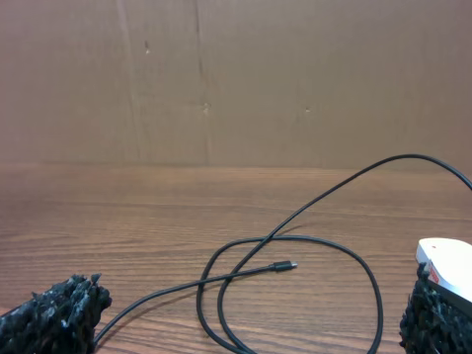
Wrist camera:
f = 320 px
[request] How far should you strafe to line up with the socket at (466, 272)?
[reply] Right 7.3 inches.
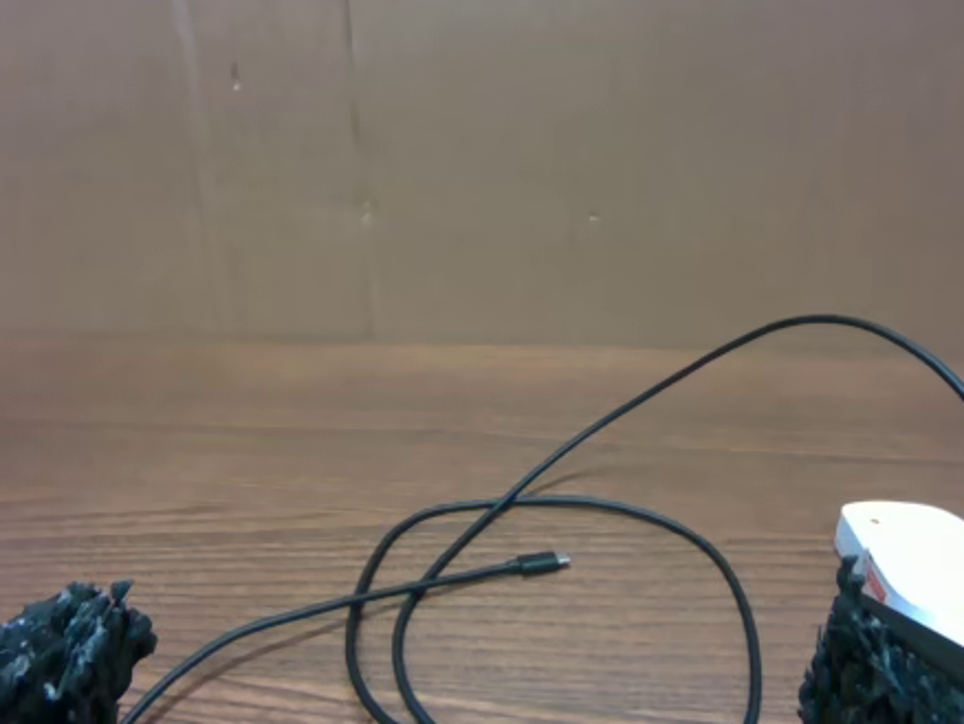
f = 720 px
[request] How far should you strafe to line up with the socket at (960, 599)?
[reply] Right 7.4 inches.
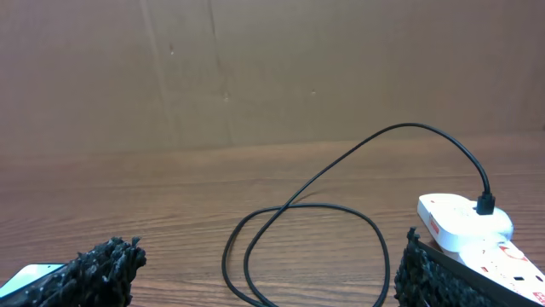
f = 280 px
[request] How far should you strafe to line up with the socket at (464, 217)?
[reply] Right 7.9 inches.
